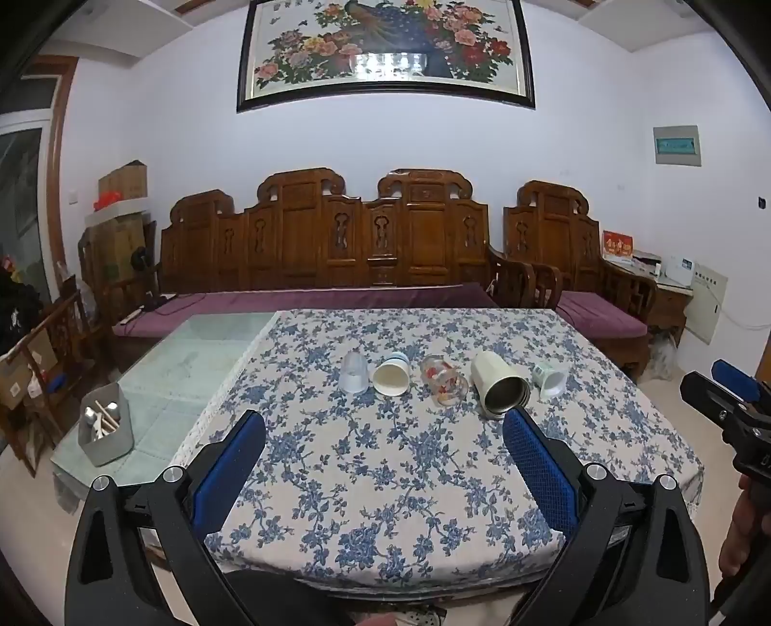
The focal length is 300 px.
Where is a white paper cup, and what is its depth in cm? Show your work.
Position in the image: (392, 376)
Edges: (381, 363), (407, 389)
Size in the image = sqrt((407 - 381)**2 + (389 - 363)**2) = 37 px
Actual size ~ 7.1 cm
Depth = focal length * actual size / size in the image = 300 * 7.1 / 37 = 57.6 cm
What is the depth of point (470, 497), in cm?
35.2
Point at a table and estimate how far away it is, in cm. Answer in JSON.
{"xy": [626, 433], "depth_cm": 40.8}
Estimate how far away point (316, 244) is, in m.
1.579
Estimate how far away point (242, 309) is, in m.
1.319
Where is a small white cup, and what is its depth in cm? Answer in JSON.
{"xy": [552, 378], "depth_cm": 53.0}
